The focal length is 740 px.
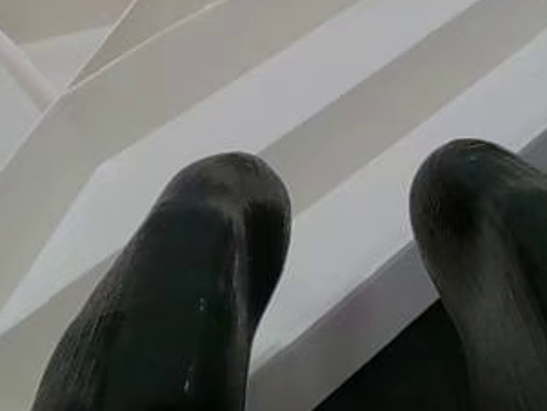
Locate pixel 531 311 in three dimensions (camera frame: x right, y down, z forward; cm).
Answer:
(2.3, 0.9, 6.8)

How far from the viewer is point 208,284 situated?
6.8cm

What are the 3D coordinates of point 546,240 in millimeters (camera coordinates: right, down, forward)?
(26, 3, 70)

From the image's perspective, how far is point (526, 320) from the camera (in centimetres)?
6.8

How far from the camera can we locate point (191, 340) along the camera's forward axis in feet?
0.206

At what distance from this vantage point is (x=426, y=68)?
0.546ft

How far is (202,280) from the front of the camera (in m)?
0.068

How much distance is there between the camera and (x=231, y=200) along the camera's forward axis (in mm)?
81

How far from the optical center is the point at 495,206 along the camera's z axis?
7.6 cm

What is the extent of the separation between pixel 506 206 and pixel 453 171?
0.044ft

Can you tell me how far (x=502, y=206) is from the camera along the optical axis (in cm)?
7.5

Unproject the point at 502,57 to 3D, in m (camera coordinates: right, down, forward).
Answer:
(0.056, -0.036, 0.179)

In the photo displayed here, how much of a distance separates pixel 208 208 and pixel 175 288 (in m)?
0.013

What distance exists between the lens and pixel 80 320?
2.75 inches
